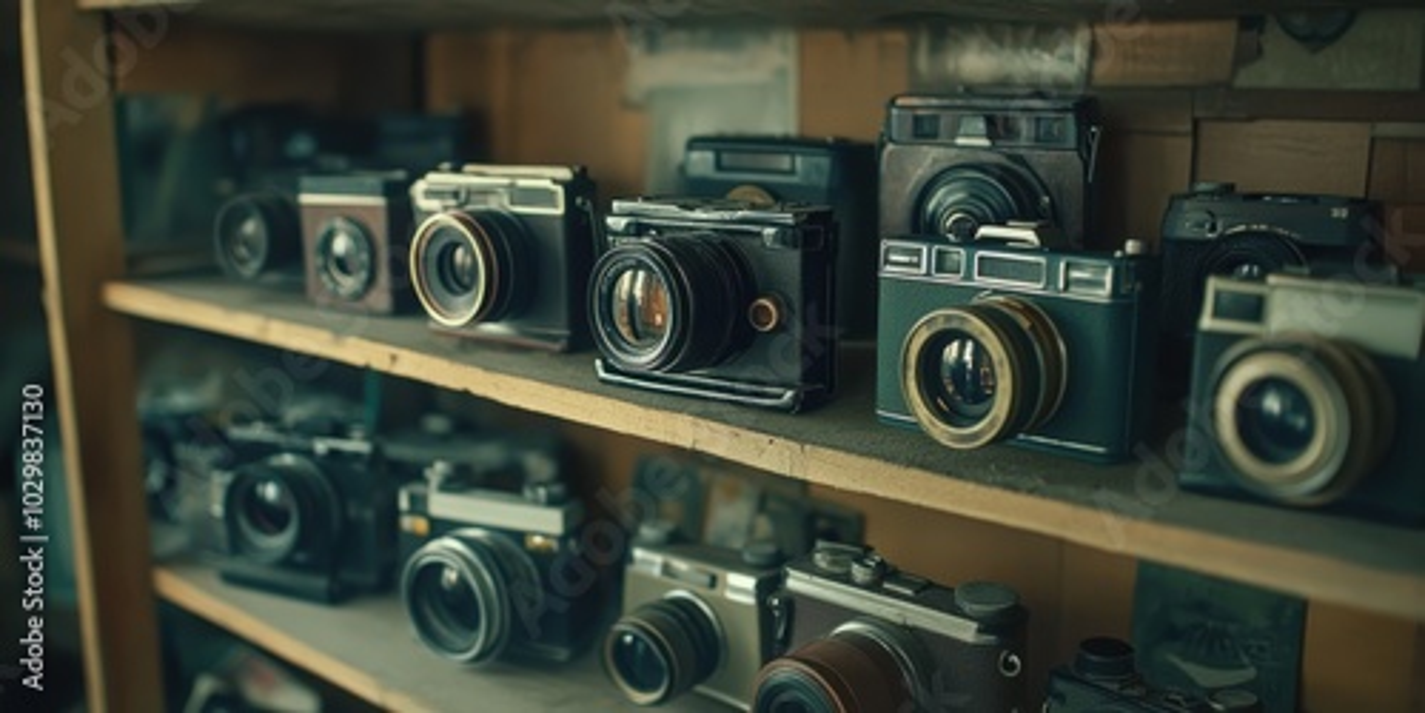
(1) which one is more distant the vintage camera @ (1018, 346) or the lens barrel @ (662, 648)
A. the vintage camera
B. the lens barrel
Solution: B
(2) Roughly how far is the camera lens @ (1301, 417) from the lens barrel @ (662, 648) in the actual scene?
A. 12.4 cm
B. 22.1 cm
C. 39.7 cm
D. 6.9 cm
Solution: C
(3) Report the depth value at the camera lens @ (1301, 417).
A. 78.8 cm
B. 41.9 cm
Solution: A
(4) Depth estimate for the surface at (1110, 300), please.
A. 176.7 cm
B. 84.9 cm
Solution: B
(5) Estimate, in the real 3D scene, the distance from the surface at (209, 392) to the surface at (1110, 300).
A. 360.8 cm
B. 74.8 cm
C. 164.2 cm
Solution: B
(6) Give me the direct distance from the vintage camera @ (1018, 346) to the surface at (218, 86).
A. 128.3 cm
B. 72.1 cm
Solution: B
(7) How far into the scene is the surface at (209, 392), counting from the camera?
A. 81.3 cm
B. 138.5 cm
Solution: B
